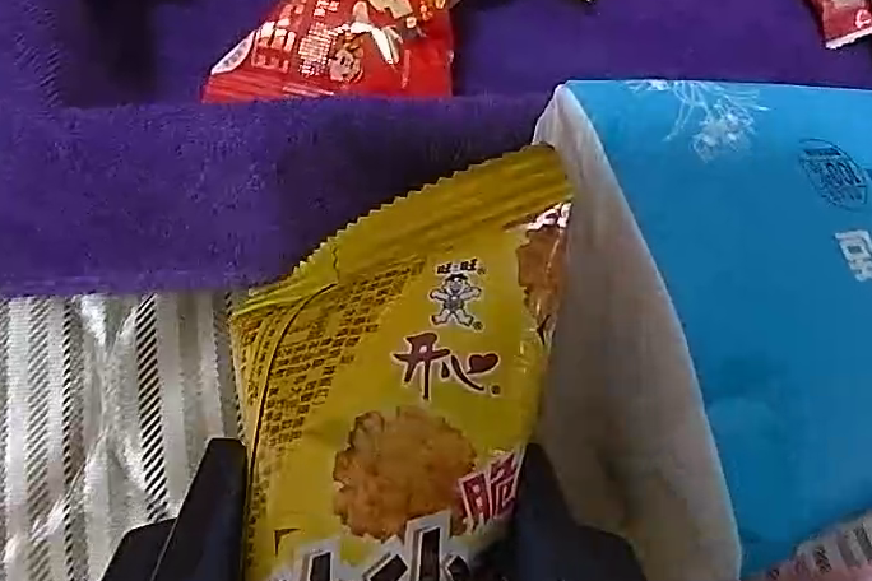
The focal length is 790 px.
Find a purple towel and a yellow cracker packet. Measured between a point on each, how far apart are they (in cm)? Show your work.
Purple towel: pixel (88, 171), depth ≈ 13.2 cm
Yellow cracker packet: pixel (393, 366), depth ≈ 9.5 cm
Offset across the image ≈ 6.1 cm
Depth offset = 13.2 - 9.5 = 3.7 cm
Distance = √(offset across the image² + depth offset²) = √(6.1² + 3.7²) = 7.1 cm
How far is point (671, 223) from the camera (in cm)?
11.6
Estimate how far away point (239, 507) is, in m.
0.097
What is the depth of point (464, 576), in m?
0.092
